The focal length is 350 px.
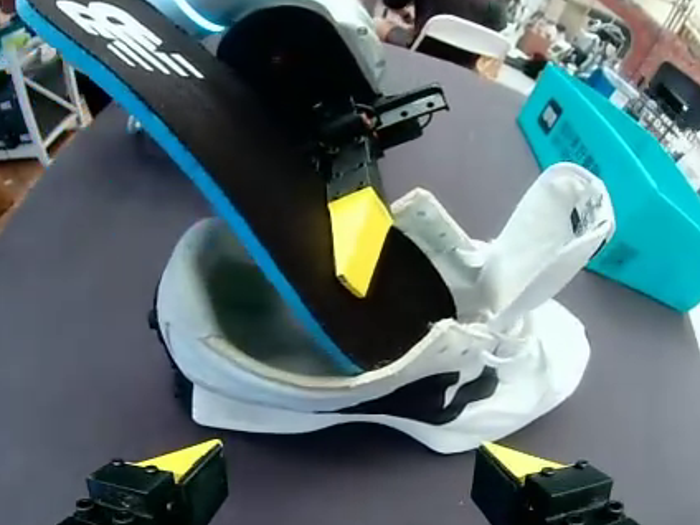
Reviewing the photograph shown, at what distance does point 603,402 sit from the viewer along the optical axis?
246mm

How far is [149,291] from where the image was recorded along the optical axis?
226mm

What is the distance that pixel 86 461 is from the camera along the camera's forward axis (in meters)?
0.144

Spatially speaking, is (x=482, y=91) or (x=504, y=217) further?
(x=482, y=91)

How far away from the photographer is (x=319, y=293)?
0.366ft

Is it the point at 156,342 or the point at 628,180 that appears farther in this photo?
the point at 628,180

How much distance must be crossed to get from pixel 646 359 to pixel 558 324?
0.240 metres

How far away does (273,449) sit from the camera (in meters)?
0.180

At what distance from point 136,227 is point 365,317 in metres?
0.233

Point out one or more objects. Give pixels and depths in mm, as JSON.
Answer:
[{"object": "blue underside", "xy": [193, 167], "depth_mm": 81}, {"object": "shoe", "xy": [375, 387], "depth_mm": 127}]

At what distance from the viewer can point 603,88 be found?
3.058m

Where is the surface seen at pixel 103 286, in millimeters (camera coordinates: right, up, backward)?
(-190, -10, -220)

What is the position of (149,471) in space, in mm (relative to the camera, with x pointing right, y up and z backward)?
(-51, -50, -64)

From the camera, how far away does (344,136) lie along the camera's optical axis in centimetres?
17.0

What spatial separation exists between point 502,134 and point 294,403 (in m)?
0.538

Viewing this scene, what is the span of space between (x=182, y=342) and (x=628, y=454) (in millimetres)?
378

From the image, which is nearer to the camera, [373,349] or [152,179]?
[373,349]

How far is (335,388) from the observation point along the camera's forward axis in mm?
124
